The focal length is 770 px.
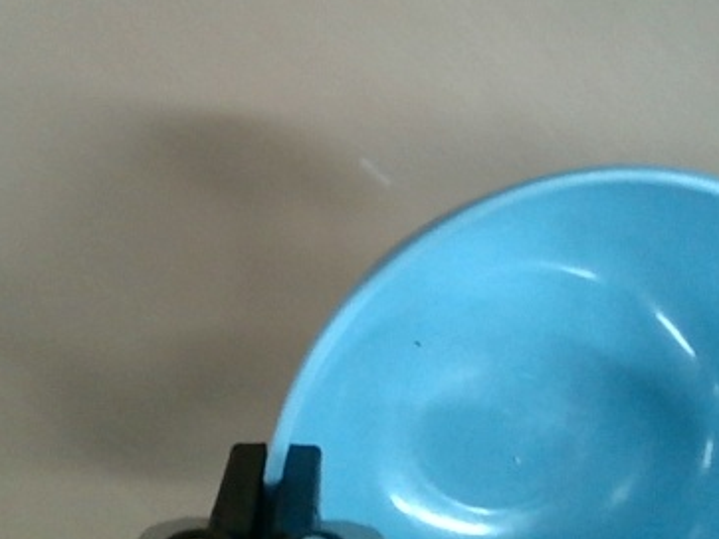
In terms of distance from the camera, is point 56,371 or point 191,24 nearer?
point 191,24

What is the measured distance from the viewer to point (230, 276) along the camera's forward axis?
27.1cm

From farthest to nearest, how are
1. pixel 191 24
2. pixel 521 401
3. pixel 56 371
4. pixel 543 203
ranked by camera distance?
pixel 56 371 > pixel 191 24 > pixel 521 401 > pixel 543 203

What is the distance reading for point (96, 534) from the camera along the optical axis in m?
0.286

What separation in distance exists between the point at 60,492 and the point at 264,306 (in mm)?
101

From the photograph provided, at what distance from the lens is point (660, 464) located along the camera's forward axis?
0.649 feet

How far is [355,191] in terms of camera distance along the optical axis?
27.3 centimetres

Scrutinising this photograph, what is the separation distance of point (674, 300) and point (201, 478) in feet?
0.607

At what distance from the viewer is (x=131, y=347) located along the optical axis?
10.58 inches

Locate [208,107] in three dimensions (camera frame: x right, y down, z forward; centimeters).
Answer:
(-5.0, -5.4, 25.2)

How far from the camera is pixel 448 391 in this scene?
0.190 metres

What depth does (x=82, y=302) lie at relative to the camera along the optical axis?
0.260 m

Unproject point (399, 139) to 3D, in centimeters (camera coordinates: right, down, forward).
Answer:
(1.4, -4.6, 27.2)

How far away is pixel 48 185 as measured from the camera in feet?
0.806

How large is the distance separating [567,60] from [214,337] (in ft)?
0.534

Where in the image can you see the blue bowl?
(613, 421)

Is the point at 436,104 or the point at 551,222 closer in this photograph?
the point at 551,222

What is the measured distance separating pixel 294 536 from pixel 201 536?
0.60 inches
